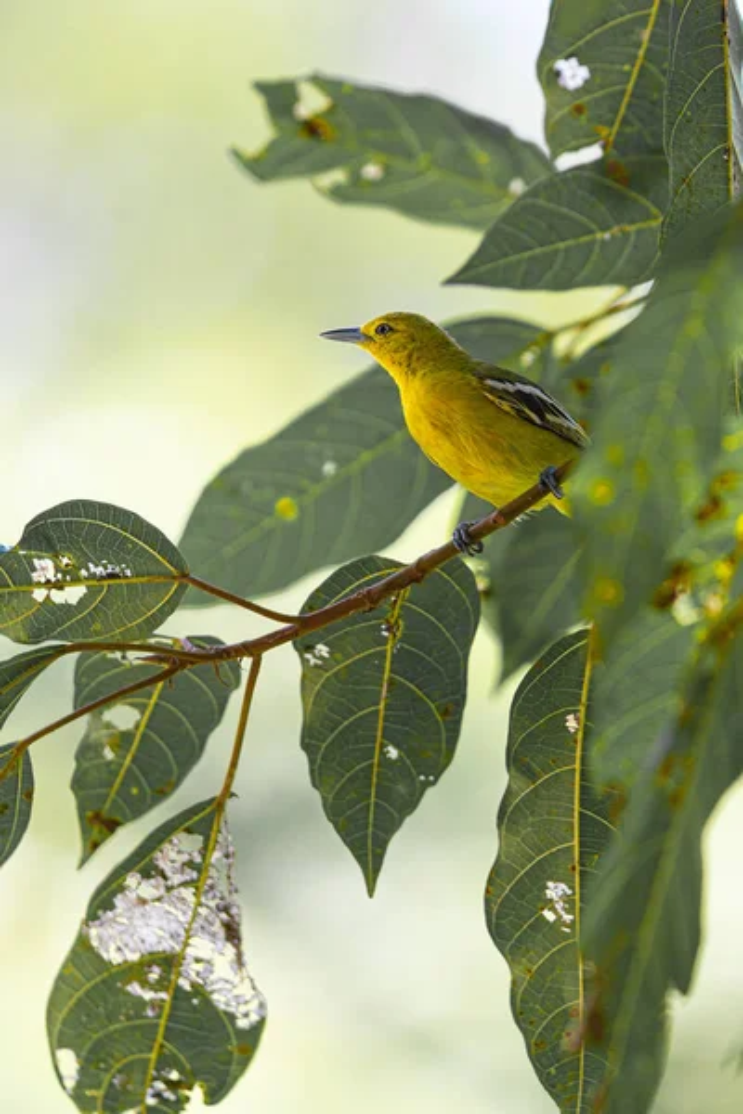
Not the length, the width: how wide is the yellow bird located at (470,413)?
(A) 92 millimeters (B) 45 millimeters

B

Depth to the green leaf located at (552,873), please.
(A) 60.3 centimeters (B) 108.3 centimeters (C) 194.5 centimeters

A

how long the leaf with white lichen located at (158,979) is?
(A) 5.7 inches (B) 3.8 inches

B

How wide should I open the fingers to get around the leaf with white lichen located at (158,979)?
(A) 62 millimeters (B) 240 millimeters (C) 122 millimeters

A

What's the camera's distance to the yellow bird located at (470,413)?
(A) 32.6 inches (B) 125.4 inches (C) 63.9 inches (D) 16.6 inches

A

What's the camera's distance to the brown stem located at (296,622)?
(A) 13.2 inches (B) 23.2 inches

B

